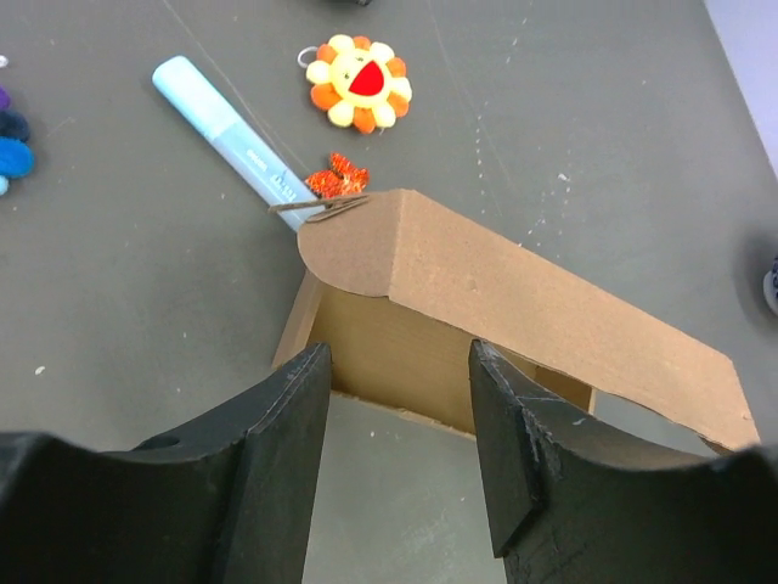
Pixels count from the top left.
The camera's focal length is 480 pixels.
1. how far is the light blue marker near (176,78) off the gripper centerline, left or right? I need it in cm.
12.0 centimeters left
2. Straight-line distance, gripper fingertips to the box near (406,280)? I need it in cm.
About 2.4 centimeters
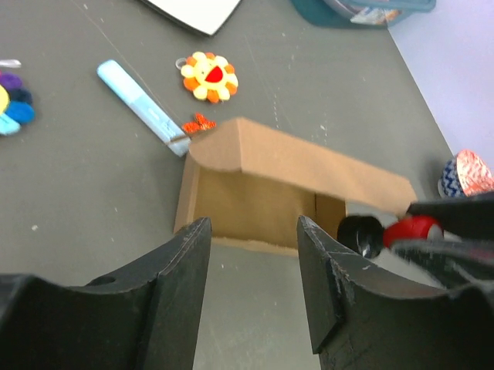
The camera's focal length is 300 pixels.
3. how far is the light blue marker near (112,73) off the gripper centerline, left or right? I need it in cm.
14.1 centimeters left
4. Straight-line distance, gripper fingertips to the box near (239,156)? I need it in cm.
About 4.6 centimeters
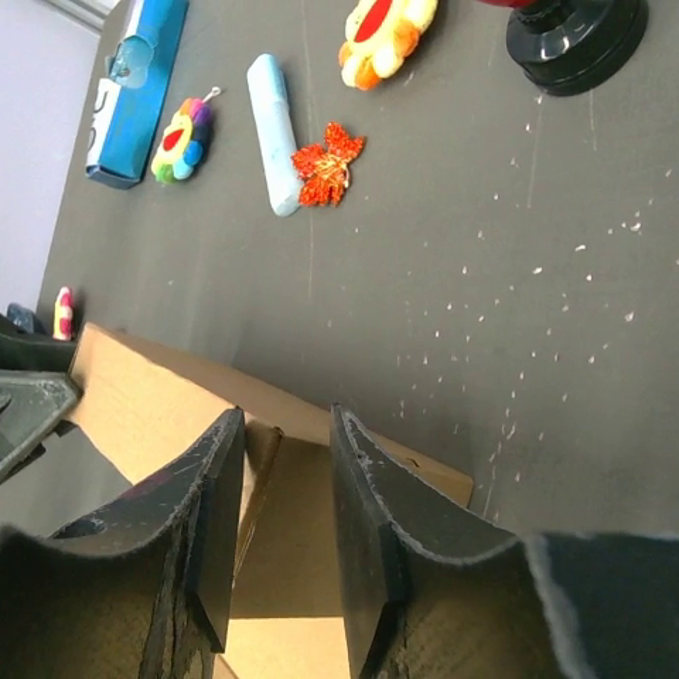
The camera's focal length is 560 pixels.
5. how far is the light blue marker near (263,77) off the gripper centerline, left or right? I need it in cm.
2.0 centimeters left
